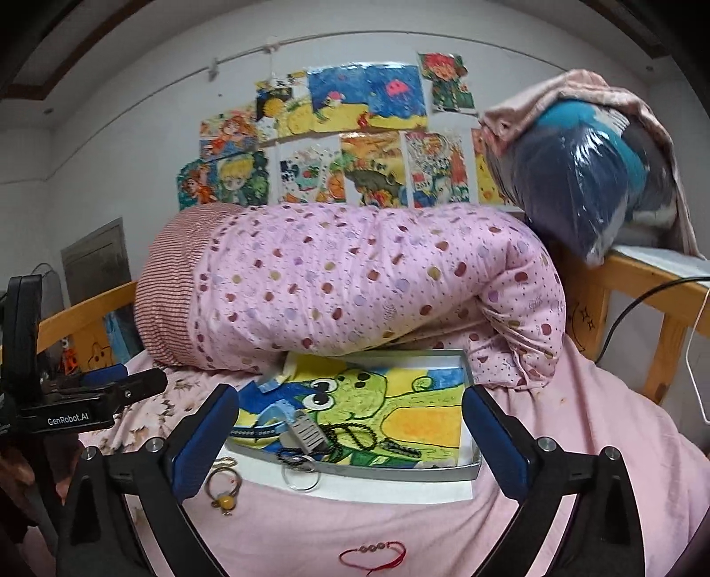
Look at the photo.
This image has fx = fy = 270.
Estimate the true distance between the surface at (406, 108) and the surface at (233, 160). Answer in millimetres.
Around 793 millimetres.
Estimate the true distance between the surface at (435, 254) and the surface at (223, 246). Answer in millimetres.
Around 425 millimetres.
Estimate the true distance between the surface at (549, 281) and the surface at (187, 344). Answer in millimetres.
Around 662 millimetres.
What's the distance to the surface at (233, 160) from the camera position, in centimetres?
Approximately 101.0 centimetres.
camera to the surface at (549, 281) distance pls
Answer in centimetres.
That's 33.0 centimetres.
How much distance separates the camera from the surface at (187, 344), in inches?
About 19.1 inches from the camera.
